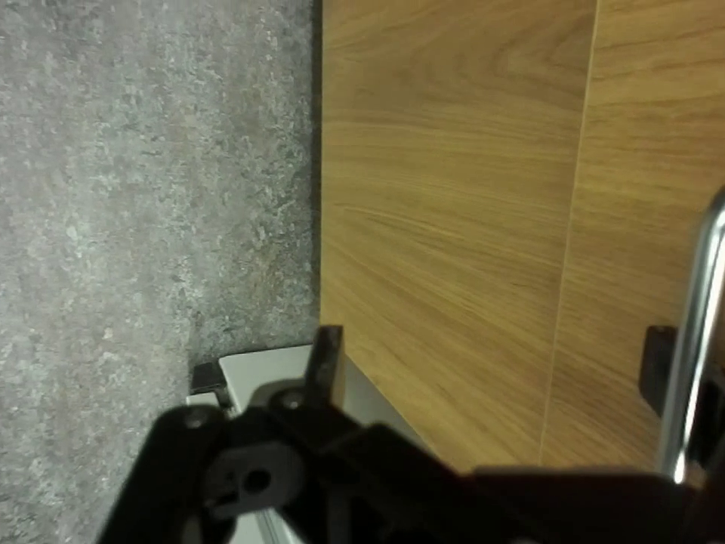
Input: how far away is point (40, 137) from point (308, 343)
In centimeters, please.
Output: approx. 45.8 cm
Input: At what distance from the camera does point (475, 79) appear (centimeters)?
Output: approx. 39.2 cm
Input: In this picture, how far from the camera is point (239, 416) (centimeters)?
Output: approx. 12.0 cm
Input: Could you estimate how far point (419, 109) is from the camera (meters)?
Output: approx. 0.474 m
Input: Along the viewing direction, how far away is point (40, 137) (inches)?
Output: approx. 27.5 in
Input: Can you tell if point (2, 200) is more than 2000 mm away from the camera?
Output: nope
